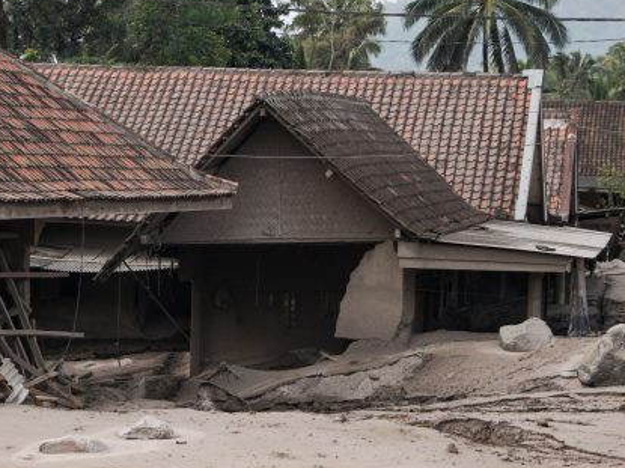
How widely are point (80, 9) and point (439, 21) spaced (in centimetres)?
1086

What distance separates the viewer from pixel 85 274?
23.3m

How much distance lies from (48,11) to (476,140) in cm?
2268

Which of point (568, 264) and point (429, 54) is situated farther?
point (429, 54)

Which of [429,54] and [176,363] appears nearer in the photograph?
[176,363]

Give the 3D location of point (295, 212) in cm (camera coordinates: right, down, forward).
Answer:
(-22, -28, 2020)

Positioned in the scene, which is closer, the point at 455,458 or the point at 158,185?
the point at 455,458

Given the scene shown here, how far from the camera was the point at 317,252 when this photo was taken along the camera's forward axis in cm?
2132

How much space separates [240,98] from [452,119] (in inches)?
160

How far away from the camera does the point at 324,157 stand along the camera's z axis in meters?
19.7

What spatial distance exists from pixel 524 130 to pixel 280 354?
671 centimetres

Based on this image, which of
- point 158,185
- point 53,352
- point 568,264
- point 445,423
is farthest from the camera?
point 53,352

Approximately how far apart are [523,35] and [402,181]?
2489 centimetres

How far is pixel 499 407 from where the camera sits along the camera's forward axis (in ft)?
47.8

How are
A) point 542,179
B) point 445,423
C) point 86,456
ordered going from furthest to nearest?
point 542,179 → point 445,423 → point 86,456

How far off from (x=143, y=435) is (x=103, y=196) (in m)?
4.75

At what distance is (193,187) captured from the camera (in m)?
16.6

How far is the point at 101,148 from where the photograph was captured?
16.6 meters

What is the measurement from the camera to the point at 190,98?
27.4 metres

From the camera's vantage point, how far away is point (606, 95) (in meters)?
74.6

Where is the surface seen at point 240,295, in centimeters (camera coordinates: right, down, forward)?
(-106, 90, 2186)

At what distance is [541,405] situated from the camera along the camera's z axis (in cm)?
1444

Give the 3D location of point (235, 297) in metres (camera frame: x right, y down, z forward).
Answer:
(-1.13, 0.93, 21.88)
